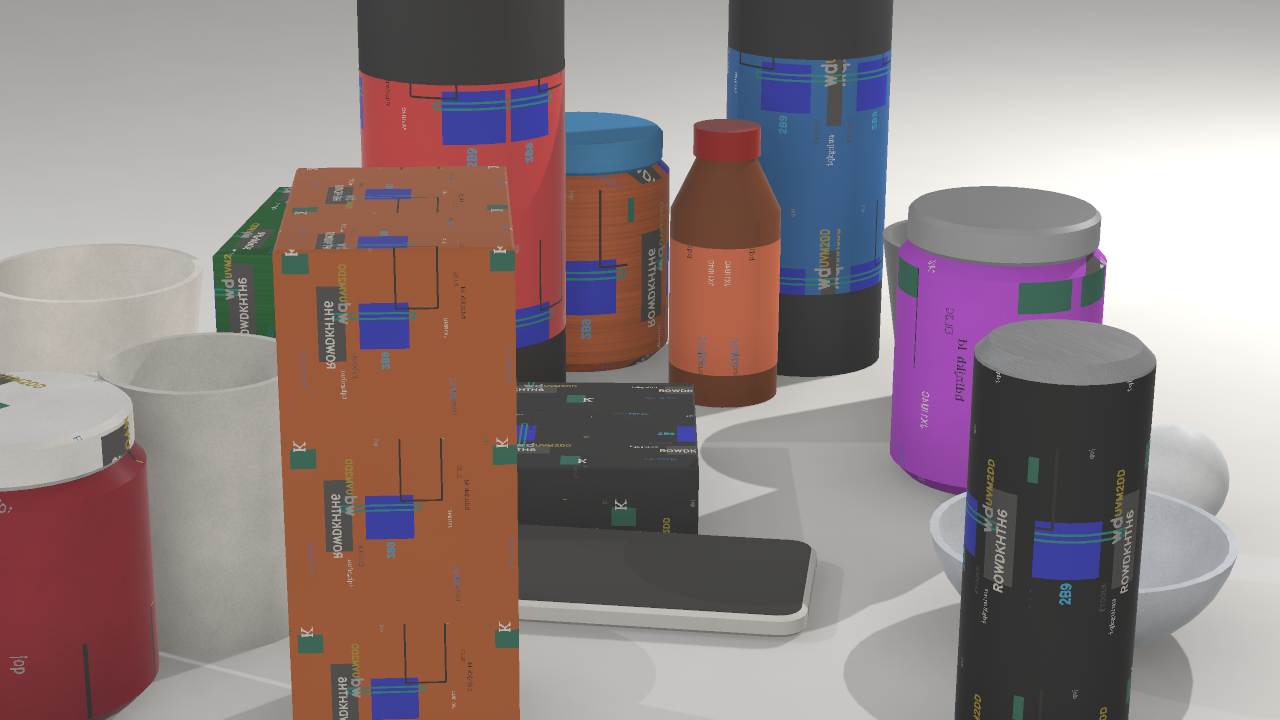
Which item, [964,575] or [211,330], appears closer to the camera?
[964,575]

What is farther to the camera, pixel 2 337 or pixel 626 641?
pixel 2 337

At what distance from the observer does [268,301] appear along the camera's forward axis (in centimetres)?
100.0

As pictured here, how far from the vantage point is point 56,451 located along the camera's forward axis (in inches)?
27.13

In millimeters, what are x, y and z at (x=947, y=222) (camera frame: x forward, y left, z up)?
(894, -121, 54)

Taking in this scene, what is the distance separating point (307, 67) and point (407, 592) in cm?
123.3

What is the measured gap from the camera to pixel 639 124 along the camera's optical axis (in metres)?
1.08

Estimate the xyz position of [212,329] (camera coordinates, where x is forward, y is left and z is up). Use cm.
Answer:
(113.5, 21.3, 1.5)

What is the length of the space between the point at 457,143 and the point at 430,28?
0.05m

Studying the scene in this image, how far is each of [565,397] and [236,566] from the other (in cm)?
21.4

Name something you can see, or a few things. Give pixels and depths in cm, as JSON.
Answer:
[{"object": "bottle", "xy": [725, 270], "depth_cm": 100.5}, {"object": "phone", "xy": [664, 580], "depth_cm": 81.7}]

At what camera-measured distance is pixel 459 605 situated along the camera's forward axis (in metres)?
0.64

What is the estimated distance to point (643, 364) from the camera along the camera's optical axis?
1.08 meters

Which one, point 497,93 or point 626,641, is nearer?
point 626,641

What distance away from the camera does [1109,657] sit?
2.226 feet

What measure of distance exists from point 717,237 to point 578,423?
0.13 m

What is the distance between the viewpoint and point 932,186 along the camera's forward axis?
1439 mm

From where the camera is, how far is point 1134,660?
775 mm
